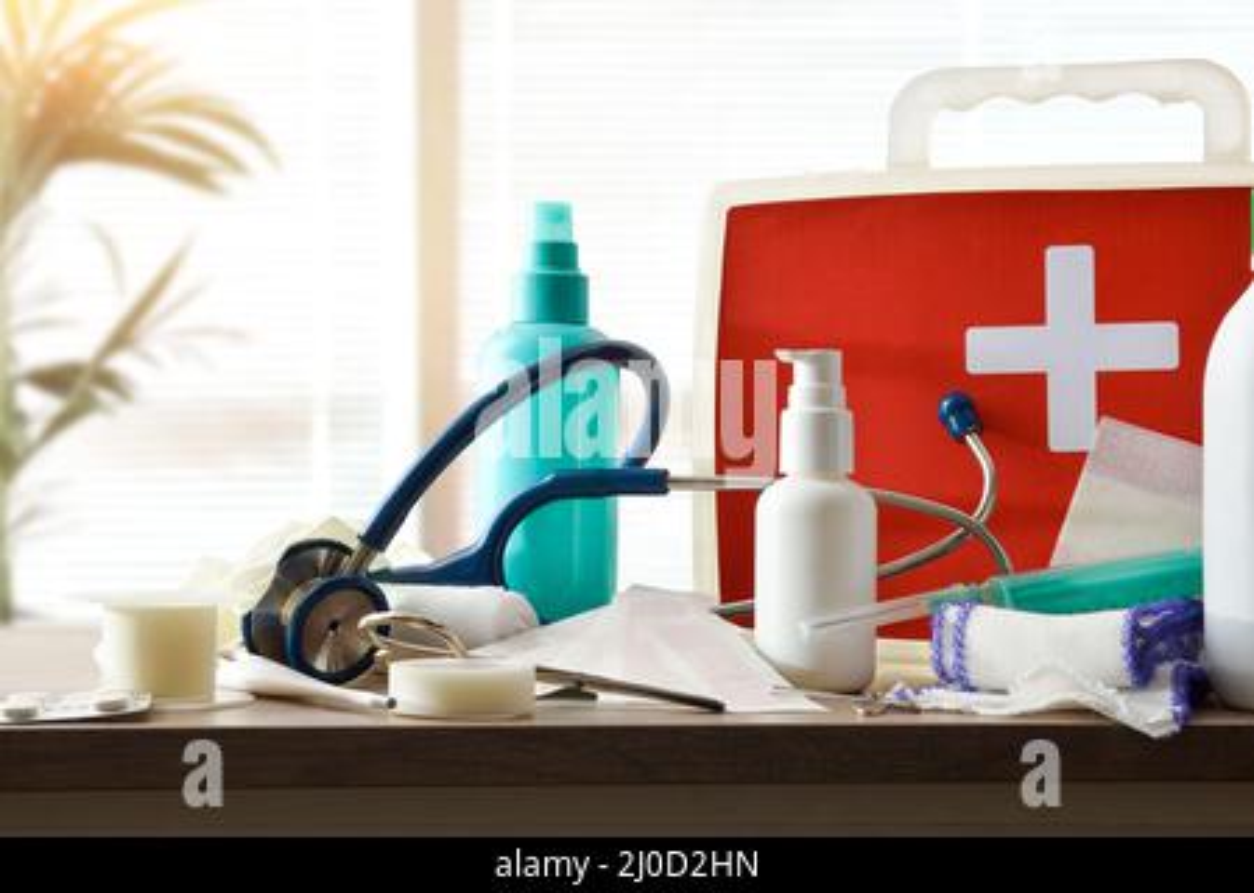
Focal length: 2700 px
the teal spray bottle near <554, 431>-the white plastic bottle near <814, 537> closer to camera: The white plastic bottle
the surface at <735, 266>-the adhesive tape roll near <462, 687> closer to camera: The adhesive tape roll near <462, 687>
the surface at <1009, 246>-the surface at <775, 548> closer to camera: The surface at <775, 548>
measured depth of the blue stethoscope near <356, 587>: 109.5 centimeters
the surface at <395, 726> z-depth: 97.6 centimeters
